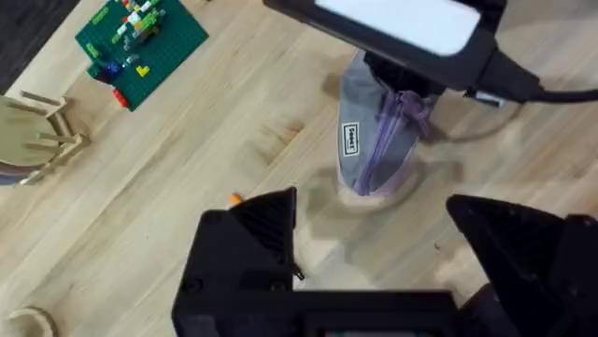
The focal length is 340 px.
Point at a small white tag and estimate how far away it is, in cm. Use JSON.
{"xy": [349, 126], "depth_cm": 37.7}
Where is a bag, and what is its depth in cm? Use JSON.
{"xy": [385, 113], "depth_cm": 34.7}
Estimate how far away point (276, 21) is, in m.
0.469
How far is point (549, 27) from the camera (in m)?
0.399
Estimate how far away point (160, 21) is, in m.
0.497
